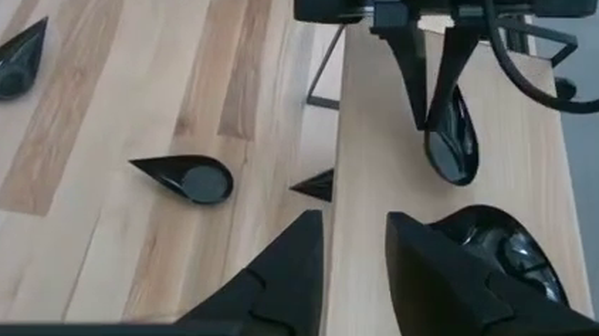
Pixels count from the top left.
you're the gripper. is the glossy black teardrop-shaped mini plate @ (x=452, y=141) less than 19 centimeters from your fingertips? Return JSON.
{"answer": false}
